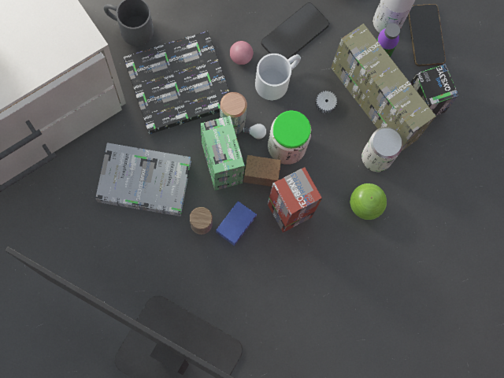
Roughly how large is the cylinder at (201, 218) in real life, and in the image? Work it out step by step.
True size ≈ 5.6 cm
Edge pixels: (201, 207), (201, 234)
Size in pixels = 234 - 207 = 27 px
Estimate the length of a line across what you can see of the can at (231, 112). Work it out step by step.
True size ≈ 4.9 cm
Edge pixels: (221, 112), (245, 113)
Size in pixels = √((245 - 221)² + (113 - 112)²) = 24 px
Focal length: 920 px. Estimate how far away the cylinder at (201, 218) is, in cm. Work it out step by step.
Distance from the camera = focal length · true size / size in pixels = 920 · 5.6 / 27 = 190.8 cm
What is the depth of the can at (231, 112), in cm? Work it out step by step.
Distance from the camera = focal length · true size / size in pixels = 920 · 4.9 / 24 = 187.8 cm
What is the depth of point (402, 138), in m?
1.87
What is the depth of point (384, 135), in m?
1.84
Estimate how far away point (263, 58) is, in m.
1.90
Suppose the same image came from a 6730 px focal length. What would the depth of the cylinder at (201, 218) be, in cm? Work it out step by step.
Distance from the camera = focal length · true size / size in pixels = 6730 · 5.6 / 27 = 1395.9 cm
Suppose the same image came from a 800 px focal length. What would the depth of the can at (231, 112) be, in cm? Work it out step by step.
Distance from the camera = focal length · true size / size in pixels = 800 · 4.9 / 24 = 163.3 cm
